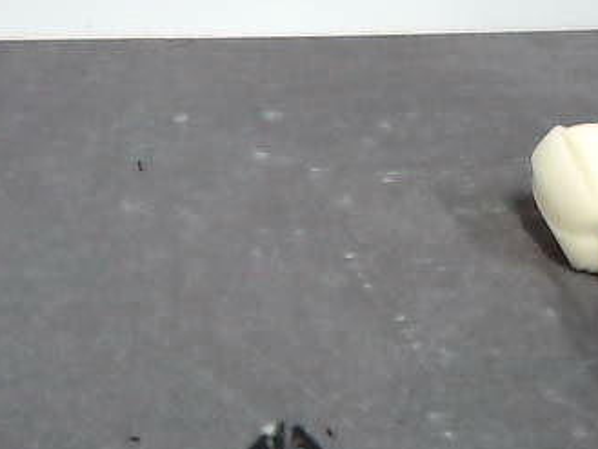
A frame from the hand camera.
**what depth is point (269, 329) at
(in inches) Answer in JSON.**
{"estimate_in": 14.2}

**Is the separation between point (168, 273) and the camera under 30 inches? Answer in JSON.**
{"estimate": true}

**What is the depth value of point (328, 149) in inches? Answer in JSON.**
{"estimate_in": 21.3}

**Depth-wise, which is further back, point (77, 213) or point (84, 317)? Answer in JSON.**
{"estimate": "point (77, 213)"}

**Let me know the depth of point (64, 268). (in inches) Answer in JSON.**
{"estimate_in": 15.8}

